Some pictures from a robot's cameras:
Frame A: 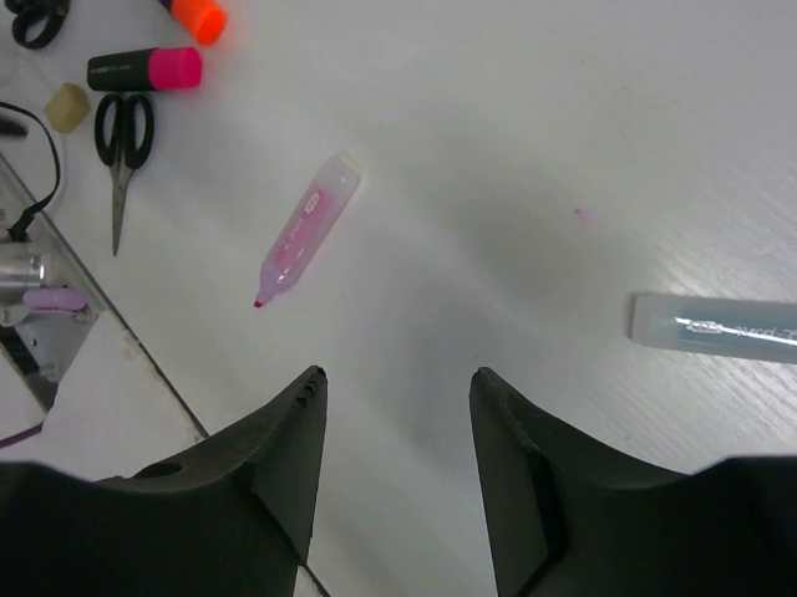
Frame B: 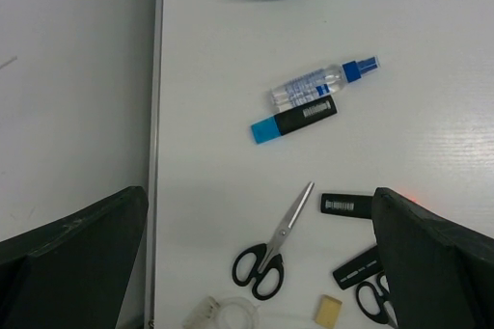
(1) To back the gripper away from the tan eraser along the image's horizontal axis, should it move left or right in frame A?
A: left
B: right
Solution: B
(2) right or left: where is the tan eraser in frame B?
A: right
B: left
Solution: A
